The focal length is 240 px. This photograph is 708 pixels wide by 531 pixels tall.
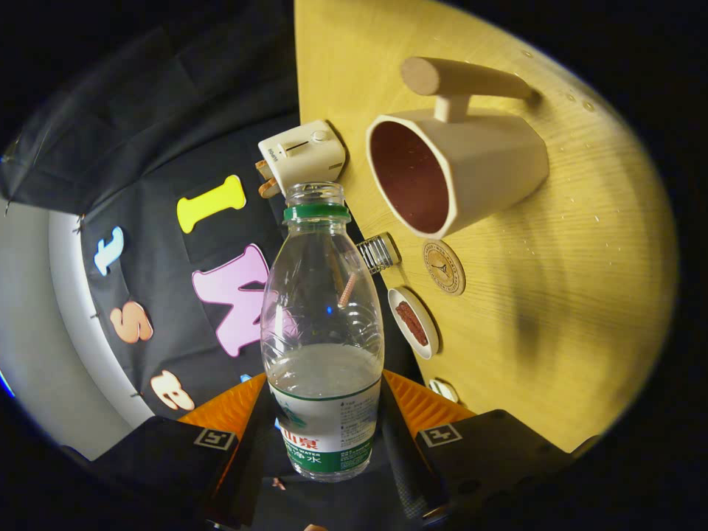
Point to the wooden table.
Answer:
(588, 295)

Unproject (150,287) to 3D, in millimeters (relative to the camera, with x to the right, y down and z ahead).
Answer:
(-783, 91, 686)

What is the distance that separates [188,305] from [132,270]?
35.6 cm

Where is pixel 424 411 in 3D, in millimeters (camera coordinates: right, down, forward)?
(34, 75, 88)

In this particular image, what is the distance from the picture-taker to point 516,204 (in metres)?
0.171

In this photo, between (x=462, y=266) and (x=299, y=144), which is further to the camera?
(x=299, y=144)

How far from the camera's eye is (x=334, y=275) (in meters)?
0.102

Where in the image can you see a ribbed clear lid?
(379, 252)

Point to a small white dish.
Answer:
(414, 322)

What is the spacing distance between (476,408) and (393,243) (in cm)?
48.3

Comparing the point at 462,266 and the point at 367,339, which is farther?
the point at 462,266

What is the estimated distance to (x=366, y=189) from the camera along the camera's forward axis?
0.491 meters

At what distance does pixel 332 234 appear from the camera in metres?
0.108

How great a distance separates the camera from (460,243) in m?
0.288

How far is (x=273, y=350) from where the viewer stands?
9.7 cm

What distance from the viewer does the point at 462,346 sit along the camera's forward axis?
40.8 cm

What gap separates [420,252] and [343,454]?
369 mm

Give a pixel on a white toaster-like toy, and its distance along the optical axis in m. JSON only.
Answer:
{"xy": [302, 156], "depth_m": 0.425}

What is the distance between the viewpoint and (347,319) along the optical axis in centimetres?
9.9

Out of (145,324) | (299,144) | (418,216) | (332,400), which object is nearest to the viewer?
(332,400)

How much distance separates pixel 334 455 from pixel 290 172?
0.486 meters

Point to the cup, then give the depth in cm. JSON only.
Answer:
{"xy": [455, 167], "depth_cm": 8.8}

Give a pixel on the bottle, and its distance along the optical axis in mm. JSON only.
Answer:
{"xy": [322, 332], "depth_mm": 96}
